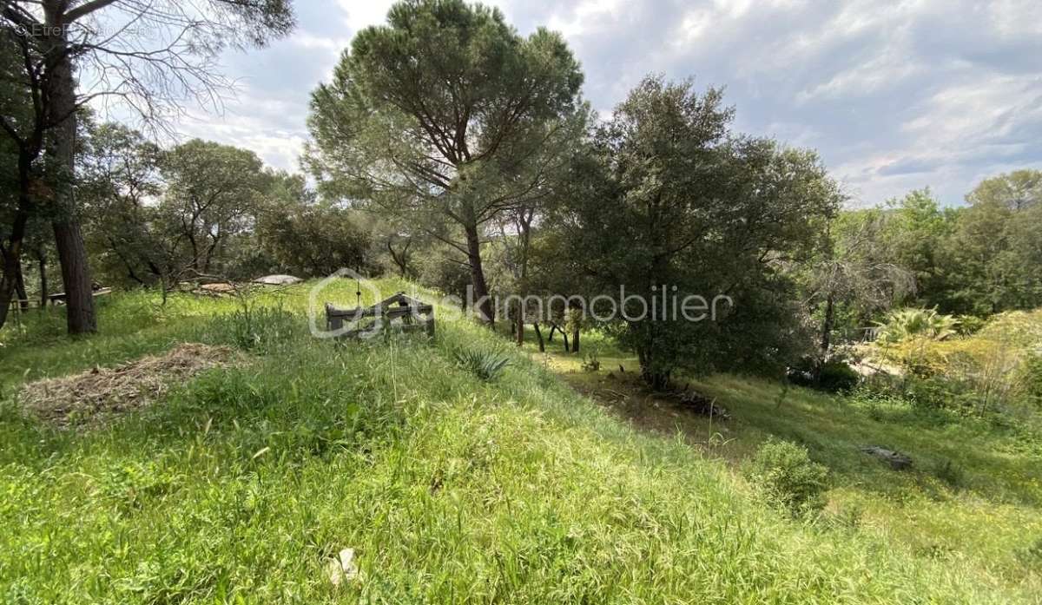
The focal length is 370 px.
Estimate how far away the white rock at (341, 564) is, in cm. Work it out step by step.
Edges: (342, 549), (342, 583)
Actual size ≈ 14.7 cm
Size in the image = 583 - 549 = 34 px
Depth = focal length × actual size / size in the image = 370 × 14.7 / 34 = 160.0 cm
